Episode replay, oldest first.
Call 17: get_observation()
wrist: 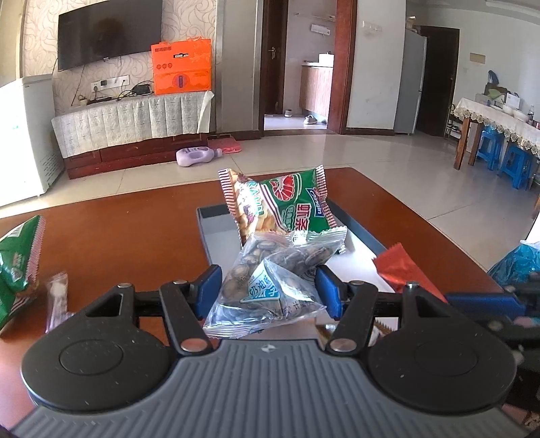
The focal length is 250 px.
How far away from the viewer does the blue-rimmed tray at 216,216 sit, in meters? ~0.31 m.
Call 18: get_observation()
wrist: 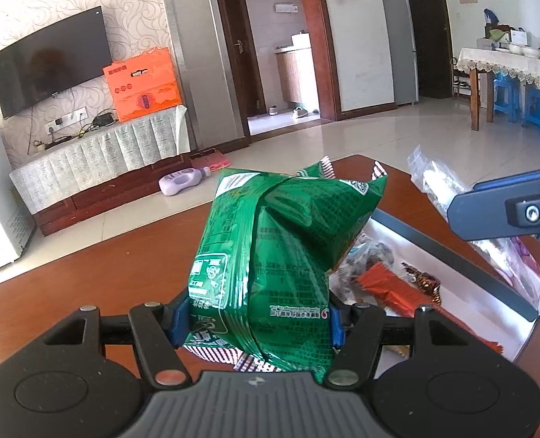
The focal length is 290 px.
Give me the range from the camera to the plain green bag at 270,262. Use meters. ~0.11 m.
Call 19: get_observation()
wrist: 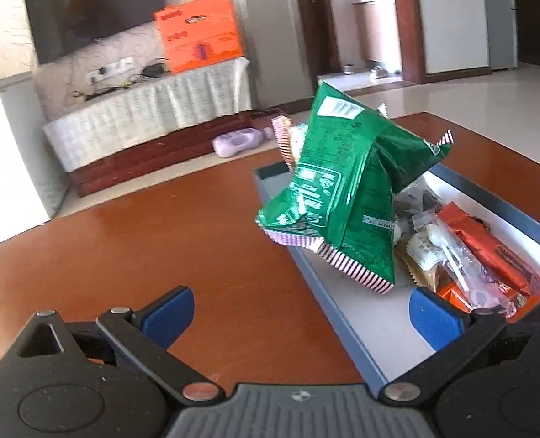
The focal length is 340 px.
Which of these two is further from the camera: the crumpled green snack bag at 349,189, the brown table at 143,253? The brown table.
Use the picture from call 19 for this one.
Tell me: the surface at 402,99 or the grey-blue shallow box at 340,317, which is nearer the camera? The grey-blue shallow box at 340,317.
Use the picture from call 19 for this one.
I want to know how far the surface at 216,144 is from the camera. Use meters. ~1.84 m.
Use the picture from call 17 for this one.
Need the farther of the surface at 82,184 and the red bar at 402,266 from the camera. The surface at 82,184.
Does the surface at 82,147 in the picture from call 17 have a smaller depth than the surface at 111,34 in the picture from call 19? Yes.
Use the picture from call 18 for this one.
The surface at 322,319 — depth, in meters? ~0.11 m.
